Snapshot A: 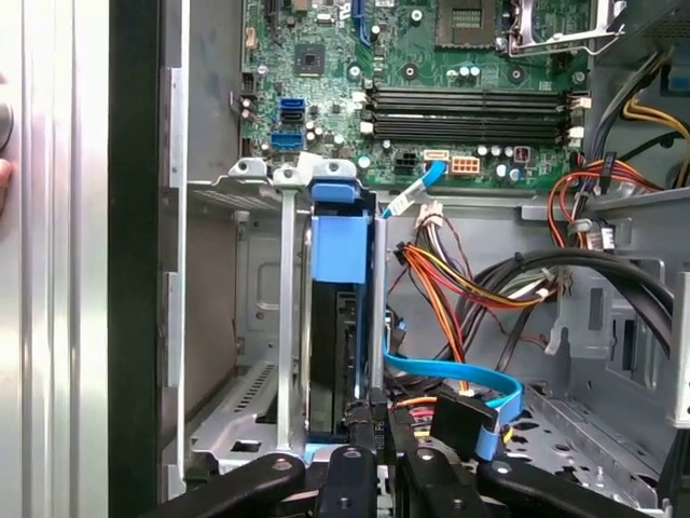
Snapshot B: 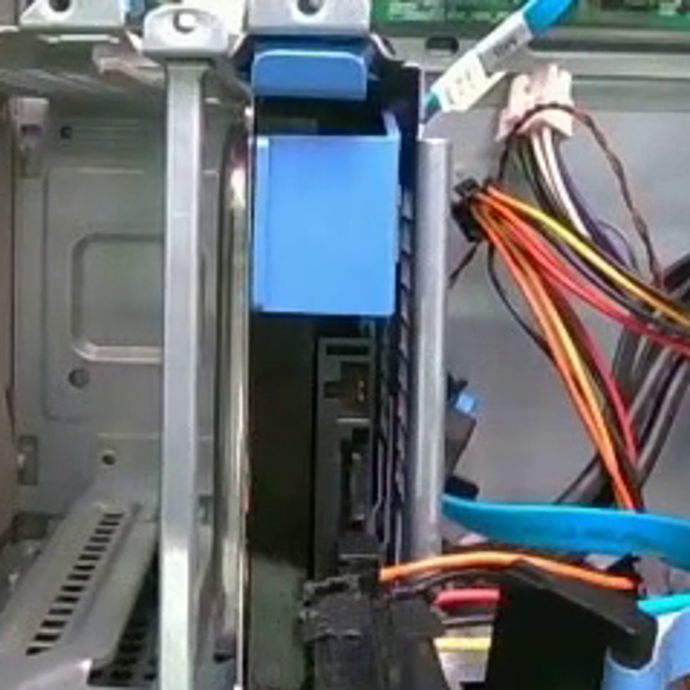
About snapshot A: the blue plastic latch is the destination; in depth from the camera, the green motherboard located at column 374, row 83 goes closer
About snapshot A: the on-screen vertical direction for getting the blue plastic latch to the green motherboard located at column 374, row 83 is up
